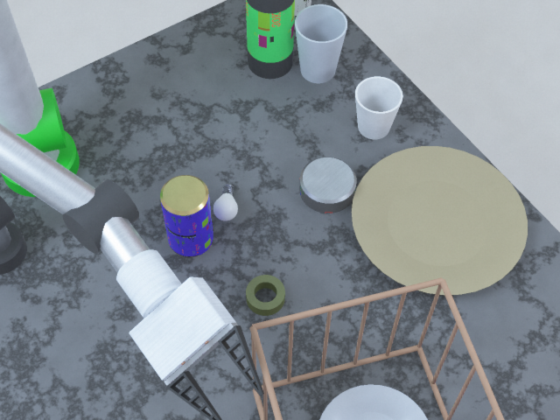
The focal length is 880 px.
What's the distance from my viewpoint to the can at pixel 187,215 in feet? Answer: Around 3.9 feet.
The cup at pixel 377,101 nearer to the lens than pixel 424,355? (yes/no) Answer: no
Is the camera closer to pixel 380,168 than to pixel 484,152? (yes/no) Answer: yes
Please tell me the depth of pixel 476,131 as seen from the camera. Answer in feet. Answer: It's 7.2 feet away.
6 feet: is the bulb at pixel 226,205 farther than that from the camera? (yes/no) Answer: no
